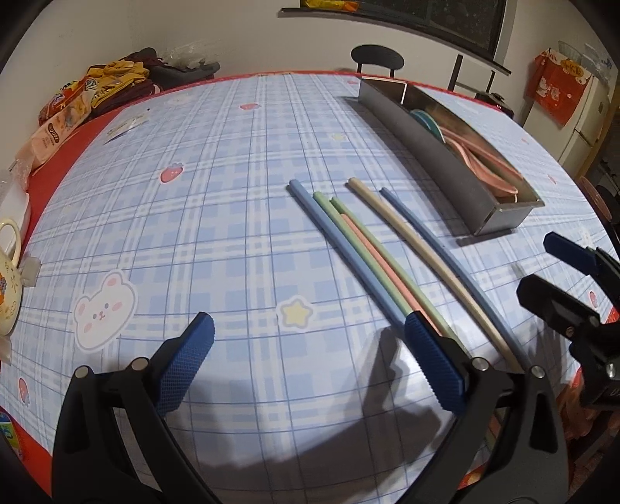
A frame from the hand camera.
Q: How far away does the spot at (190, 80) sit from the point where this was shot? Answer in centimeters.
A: 66.7 cm from the camera.
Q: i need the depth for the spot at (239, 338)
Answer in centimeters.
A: It's 11.5 cm away.
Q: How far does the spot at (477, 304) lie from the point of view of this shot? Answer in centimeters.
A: The depth is 13.0 cm.
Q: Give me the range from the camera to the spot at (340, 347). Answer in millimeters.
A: 116 mm.
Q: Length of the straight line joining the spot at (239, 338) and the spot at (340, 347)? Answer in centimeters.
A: Around 5.3 cm, point to point.
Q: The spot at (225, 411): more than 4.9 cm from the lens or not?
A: yep
